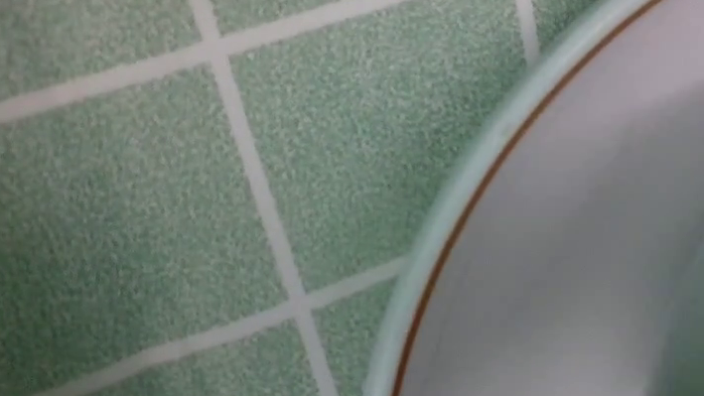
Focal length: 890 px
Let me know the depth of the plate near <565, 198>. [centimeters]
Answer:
Around 13.3 cm.
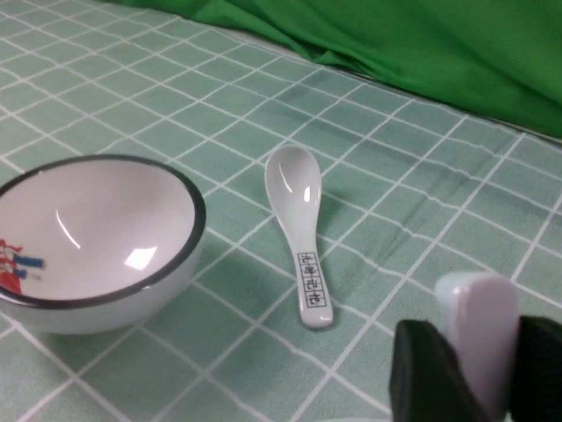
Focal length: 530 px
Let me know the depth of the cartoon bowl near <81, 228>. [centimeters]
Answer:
Around 29.7 cm.
